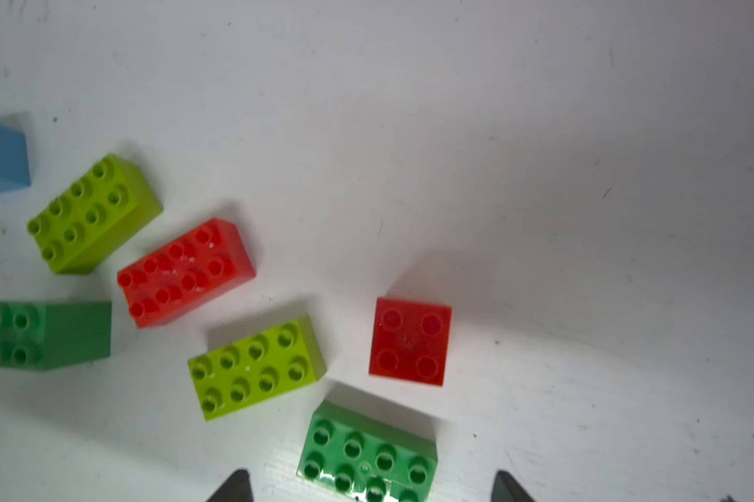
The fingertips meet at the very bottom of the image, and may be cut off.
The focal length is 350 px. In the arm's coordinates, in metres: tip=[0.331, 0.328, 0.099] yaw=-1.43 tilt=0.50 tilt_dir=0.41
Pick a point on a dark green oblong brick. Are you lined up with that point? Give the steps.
Dark green oblong brick: at (365, 461)
Where the gripper would land: (391, 397)
Error right in the image ≈ -0.012 m
Error up in the image ≈ -0.025 m
Image right, in the arm's axes = (cos(yaw), sin(yaw)) = (cos(-1.43), sin(-1.43)) = (0.140, -0.990)
Image up, in the arm's axes = (-sin(yaw), cos(yaw)) = (0.990, 0.140)
Move = error right × image right + error up × image up = -0.012 × (0.140, -0.990) + (-0.025) × (0.990, 0.140) = (-0.026, 0.008) m
New position = tip + move = (0.331, 0.328) + (-0.026, 0.008) = (0.305, 0.336) m
Distance to move = √((-0.026)² + 0.008²) = 0.027 m
Lined up (within 0.02 m)? 0.027 ≥ 0.02, so no
